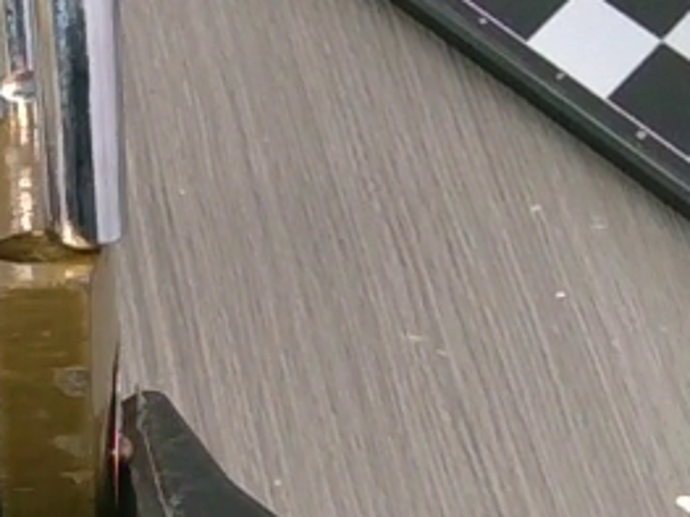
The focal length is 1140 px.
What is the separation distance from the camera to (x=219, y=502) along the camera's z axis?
96 mm

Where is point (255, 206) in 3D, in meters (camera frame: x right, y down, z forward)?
(-0.035, -0.020, 0.428)

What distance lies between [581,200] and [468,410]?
0.095 meters

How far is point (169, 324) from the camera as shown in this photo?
0.403 metres

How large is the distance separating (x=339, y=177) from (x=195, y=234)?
0.059m

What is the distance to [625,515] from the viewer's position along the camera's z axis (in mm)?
403

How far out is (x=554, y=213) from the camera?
44.6cm

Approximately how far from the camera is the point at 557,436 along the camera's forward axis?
41.1 centimetres

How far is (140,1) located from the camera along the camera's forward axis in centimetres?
45.8

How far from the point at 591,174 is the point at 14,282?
37.6cm

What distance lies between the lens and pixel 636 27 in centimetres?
46.1

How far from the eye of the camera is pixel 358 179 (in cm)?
44.0

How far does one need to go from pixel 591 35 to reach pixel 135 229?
0.186 meters

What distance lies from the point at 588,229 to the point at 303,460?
138mm

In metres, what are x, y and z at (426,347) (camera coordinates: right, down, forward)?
(0.026, 0.031, 0.416)

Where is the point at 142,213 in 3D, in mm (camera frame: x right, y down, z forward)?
(-76, -17, 420)

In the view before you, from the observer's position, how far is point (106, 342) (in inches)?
4.24

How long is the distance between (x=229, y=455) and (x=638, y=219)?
0.176 m
